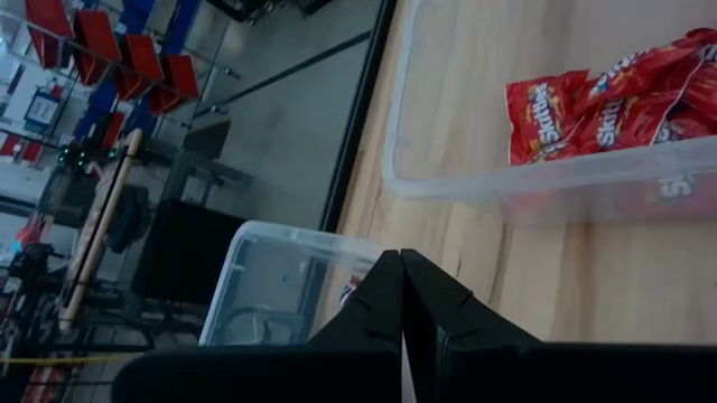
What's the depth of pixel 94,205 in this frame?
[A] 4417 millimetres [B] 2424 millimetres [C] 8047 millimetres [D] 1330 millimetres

B

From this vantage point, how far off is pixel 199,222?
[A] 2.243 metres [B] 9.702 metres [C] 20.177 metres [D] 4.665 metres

A

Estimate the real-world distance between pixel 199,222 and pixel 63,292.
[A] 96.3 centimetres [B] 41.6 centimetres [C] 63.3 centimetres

A

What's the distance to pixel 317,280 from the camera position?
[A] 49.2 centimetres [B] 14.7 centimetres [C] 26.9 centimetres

A

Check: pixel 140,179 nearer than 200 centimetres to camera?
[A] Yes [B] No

B

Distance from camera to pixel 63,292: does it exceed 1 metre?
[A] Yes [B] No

A

